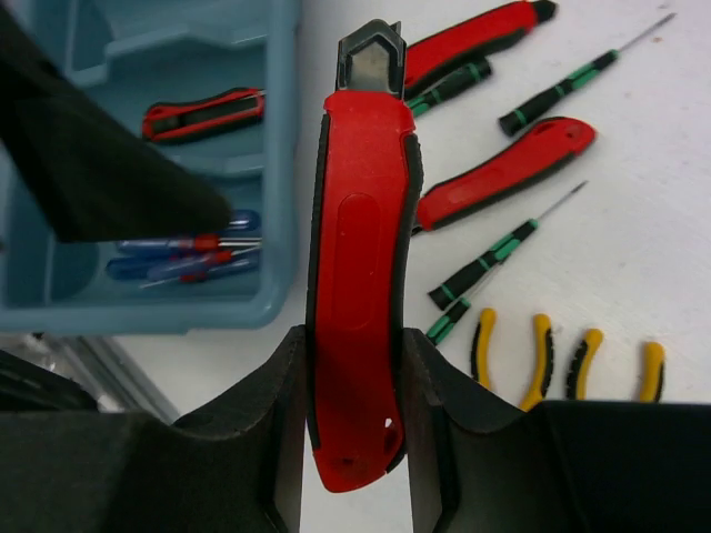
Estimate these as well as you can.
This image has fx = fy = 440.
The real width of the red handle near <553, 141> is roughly three centimetres.
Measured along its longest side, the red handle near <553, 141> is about fourteen centimetres.
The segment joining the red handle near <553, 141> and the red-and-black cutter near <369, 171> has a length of twenty-five centimetres.
